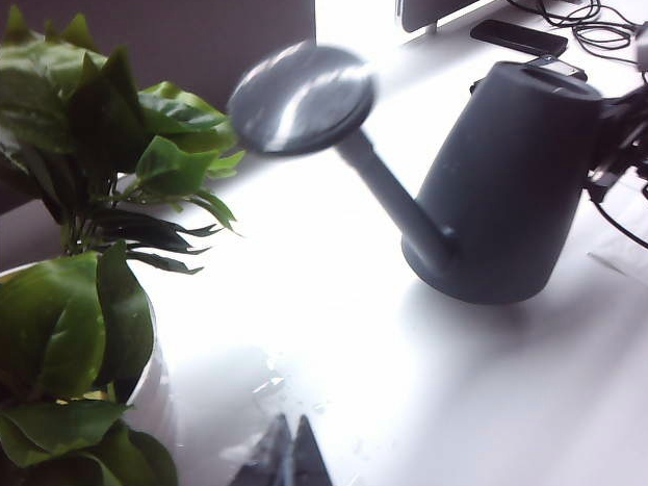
1. the camera and the spot at 436,318 less than 300 millimeters apart? (Y/N)
N.
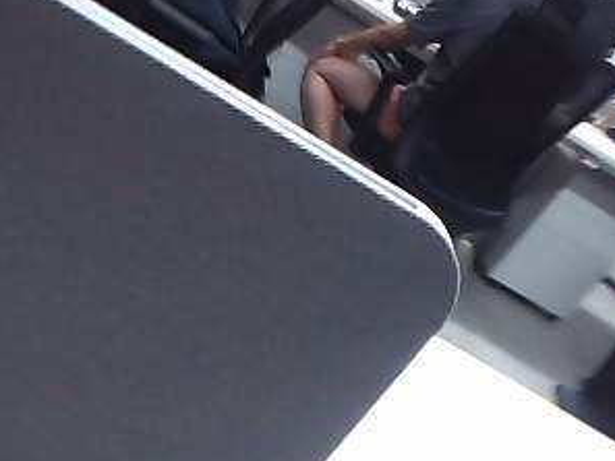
2. the camera and the spot at 549,344 less than 2000 millimeters apart? (Y/N)
N.
